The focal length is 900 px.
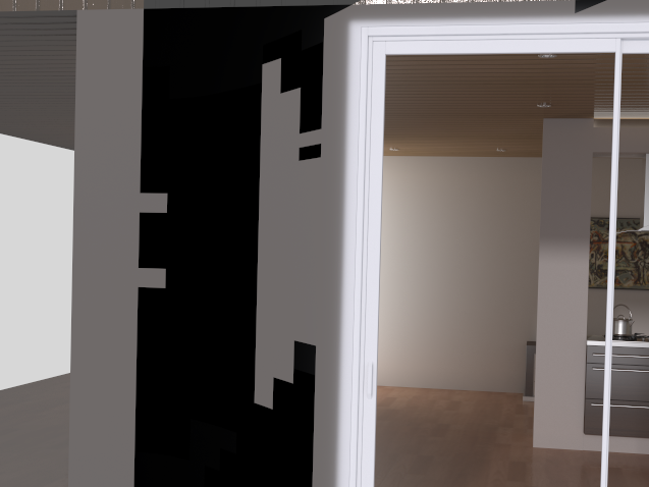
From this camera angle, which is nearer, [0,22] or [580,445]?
[0,22]

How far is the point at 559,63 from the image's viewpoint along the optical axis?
524 cm

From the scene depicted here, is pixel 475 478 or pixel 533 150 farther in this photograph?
pixel 533 150

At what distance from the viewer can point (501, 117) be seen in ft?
24.2

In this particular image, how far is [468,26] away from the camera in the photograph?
4.06 meters

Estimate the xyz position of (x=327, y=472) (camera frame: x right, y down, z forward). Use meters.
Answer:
(0.01, 1.06, 4.17)

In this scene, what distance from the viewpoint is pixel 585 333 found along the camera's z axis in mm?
7221

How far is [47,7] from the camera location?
4521 mm

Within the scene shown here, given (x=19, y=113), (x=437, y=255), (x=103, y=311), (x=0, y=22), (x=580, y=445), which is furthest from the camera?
(x=437, y=255)

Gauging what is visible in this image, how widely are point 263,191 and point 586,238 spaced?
383 centimetres

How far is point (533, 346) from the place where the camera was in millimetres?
9652

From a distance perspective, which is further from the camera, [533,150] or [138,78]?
[533,150]

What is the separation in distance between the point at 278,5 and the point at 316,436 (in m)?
2.01

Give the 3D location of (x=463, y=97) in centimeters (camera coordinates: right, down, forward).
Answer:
(100, -105, 648)

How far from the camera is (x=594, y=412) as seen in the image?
7.12 m

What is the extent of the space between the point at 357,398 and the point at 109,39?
2.09 m

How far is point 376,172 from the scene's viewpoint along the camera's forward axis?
4.16 metres

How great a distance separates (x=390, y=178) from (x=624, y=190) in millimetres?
2652

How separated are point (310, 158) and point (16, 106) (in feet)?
14.3

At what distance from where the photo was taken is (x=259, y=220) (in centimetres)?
426

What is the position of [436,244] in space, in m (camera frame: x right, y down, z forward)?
(1.30, 0.01, 10.44)

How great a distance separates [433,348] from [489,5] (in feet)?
22.4

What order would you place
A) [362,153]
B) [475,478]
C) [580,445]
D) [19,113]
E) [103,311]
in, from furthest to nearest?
[19,113]
[580,445]
[475,478]
[103,311]
[362,153]
